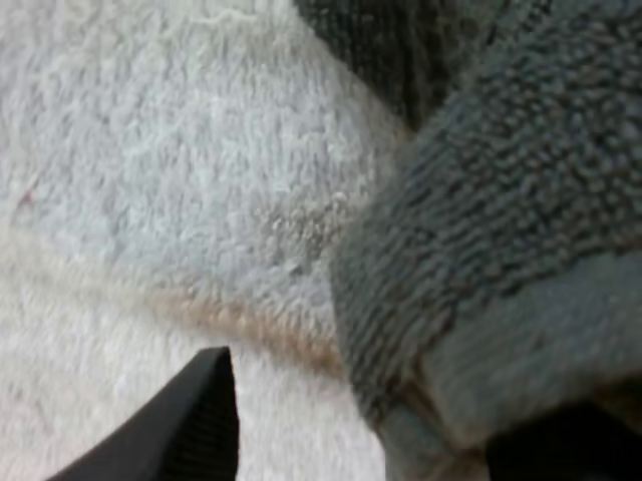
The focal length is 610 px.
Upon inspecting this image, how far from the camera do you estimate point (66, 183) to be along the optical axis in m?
0.17

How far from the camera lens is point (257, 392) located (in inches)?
6.54

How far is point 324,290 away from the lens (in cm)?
15.7

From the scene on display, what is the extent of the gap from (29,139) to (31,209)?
0.02 metres

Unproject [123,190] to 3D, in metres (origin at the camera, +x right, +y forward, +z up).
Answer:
(-0.055, 0.165, 0.016)

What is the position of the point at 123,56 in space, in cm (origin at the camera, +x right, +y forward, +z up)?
(-5.2, 15.7, 5.0)

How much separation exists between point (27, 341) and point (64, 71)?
0.258 feet

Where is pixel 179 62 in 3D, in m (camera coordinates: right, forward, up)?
(-0.038, 0.155, 0.047)

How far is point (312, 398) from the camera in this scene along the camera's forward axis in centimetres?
16.2

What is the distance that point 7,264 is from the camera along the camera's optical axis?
0.18m

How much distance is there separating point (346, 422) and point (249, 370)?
0.03 metres

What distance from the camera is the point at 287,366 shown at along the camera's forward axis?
16.3 centimetres

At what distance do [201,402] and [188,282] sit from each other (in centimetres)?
4.5

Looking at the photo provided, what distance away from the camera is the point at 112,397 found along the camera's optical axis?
17.8 centimetres

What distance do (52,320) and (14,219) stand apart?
1.19 inches

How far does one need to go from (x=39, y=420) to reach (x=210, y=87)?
4.48 inches

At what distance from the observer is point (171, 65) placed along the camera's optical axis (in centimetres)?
15.5

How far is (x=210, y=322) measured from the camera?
0.17 meters
